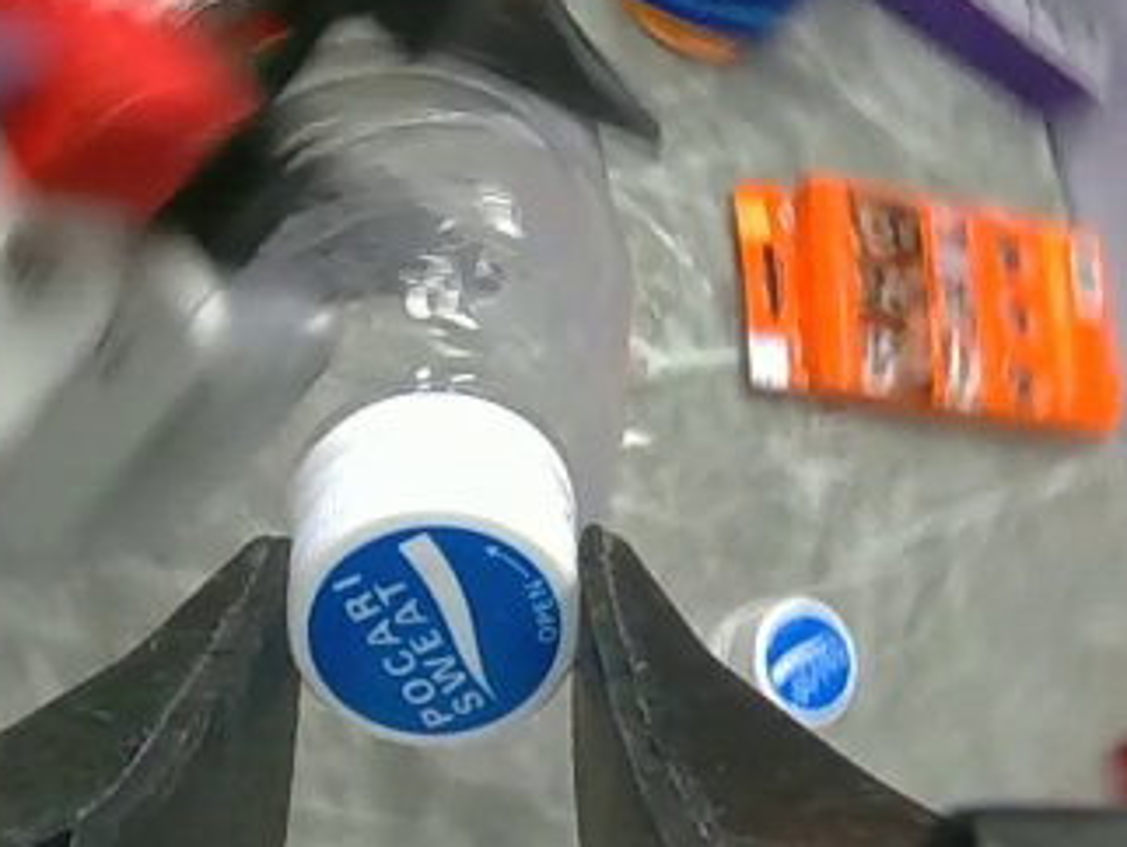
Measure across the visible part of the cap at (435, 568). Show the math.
Physical span ≈ 2.7 cm
Opposite edges: (292, 568), (575, 568)
Span in the image = 575 - 292 = 283 px
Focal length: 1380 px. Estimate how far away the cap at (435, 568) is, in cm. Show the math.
Depth = focal length * physical span / span in the image = 1380 * 2.7 / 283 = 13.2 cm
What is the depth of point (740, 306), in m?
0.613
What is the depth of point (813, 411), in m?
0.615
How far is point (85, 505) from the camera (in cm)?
14.3
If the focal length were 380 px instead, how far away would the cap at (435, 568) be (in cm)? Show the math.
Depth = focal length * physical span / span in the image = 380 * 2.7 / 283 = 3.6 cm
